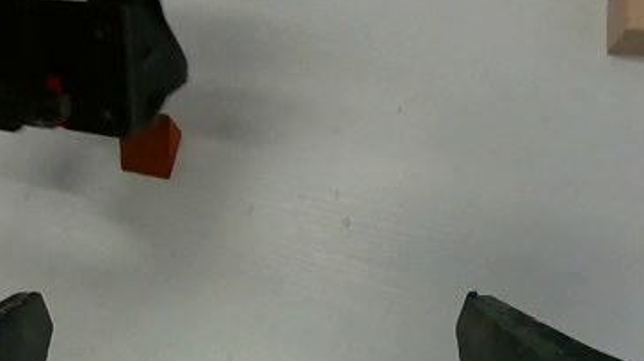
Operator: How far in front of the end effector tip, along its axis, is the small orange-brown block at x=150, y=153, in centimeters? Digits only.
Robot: 19.2
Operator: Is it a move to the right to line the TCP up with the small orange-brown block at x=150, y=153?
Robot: no
